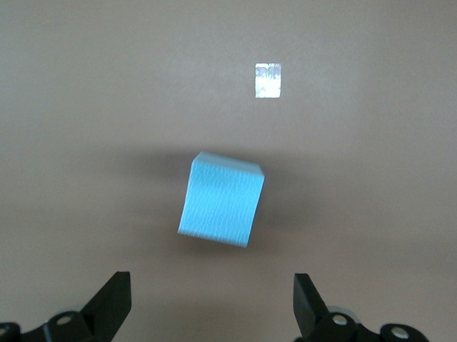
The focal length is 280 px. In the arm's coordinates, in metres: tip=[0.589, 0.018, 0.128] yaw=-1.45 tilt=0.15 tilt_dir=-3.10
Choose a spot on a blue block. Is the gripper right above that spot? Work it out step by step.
Blue block: at (224, 188)
Going straight down, the gripper lands at: (219, 225)
Offset right in the picture: about 0.005 m
Offset up in the picture: about 0.033 m
Picture right, in the arm's axes = (cos(yaw), sin(yaw)) = (cos(-1.45), sin(-1.45)) = (0.121, -0.993)
Picture up, in the arm's axes = (-sin(yaw), cos(yaw)) = (0.993, 0.121)
Move = offset right * picture right + offset up * picture up = 0.005 * (0.121, -0.993) + 0.033 * (0.993, 0.121) = (0.033, -0.001) m
Goal = tip + move = (0.589, 0.018) + (0.033, -0.001) = (0.622, 0.017) m
Distance to move = sqrt(0.033^2 + (-0.001)^2) = 0.033 m
Lined up (within 0.02 m)? 0.033 >= 0.02, so no
